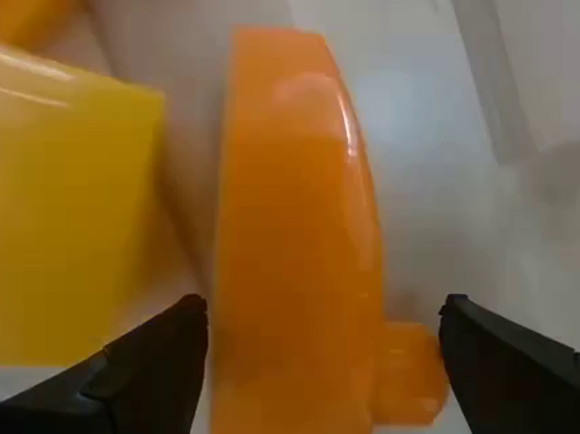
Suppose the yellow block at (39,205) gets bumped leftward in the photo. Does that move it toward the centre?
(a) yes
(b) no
b
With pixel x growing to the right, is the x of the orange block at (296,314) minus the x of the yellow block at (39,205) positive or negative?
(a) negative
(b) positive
b
